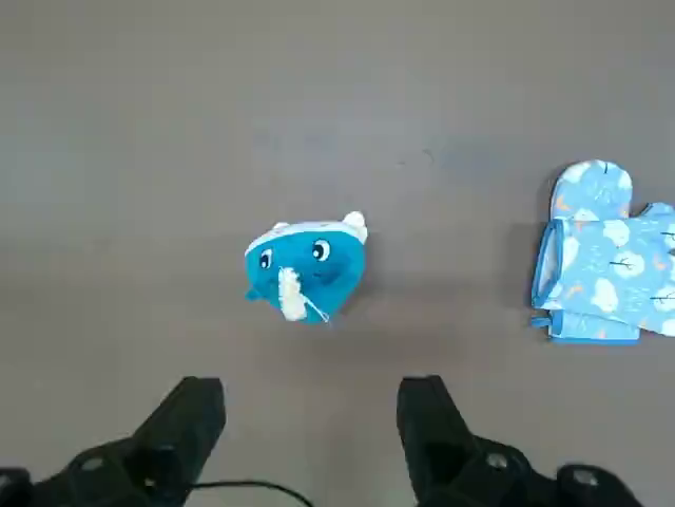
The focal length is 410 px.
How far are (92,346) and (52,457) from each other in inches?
8.37

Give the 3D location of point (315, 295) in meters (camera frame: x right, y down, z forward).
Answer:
(-0.026, 0.039, 0.430)

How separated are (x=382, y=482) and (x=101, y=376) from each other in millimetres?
484

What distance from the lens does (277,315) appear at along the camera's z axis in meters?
0.624

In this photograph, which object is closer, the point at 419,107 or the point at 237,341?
the point at 419,107

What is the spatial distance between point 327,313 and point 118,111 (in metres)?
0.436

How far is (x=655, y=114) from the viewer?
562mm

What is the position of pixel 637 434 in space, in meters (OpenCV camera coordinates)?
(0.460, 0.274, 0.627)

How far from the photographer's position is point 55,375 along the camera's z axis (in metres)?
0.653

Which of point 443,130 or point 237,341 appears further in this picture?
point 237,341

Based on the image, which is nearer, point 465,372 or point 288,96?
point 288,96

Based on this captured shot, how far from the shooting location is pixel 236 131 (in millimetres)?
587

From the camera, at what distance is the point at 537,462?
2.101 ft

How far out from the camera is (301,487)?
2.183ft

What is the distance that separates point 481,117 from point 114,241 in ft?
1.873

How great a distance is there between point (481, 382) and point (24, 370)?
728mm

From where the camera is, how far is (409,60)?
1.852 ft

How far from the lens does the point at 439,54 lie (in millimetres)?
562

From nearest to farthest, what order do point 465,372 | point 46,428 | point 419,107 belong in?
1. point 419,107
2. point 465,372
3. point 46,428

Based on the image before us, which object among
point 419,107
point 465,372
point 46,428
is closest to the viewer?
point 419,107

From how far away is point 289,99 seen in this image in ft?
1.895

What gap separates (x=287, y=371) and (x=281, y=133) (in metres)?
0.359

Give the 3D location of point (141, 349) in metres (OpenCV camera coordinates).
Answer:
(-0.314, 0.144, 0.641)
